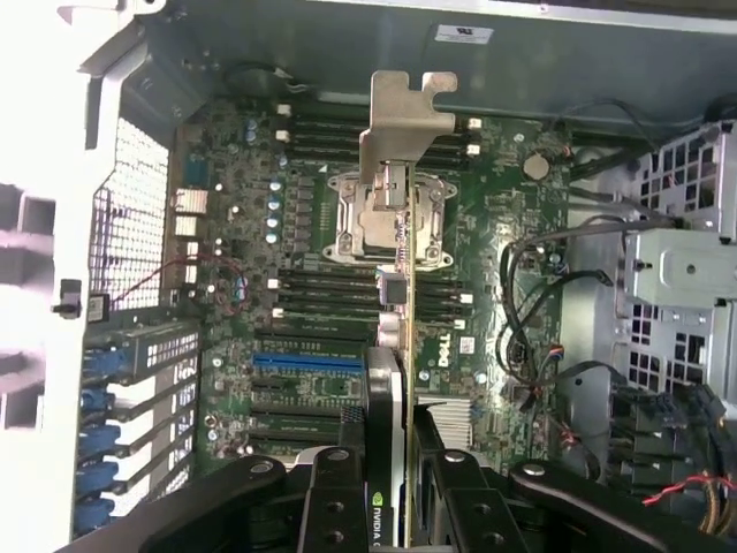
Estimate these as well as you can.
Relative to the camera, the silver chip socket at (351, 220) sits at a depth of 357mm.
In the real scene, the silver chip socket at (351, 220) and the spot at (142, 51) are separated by 179mm, point to point.
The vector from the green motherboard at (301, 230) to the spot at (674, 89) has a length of 275mm.
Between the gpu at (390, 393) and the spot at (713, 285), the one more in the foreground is the gpu at (390, 393).
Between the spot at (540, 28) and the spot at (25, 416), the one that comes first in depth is the spot at (540, 28).
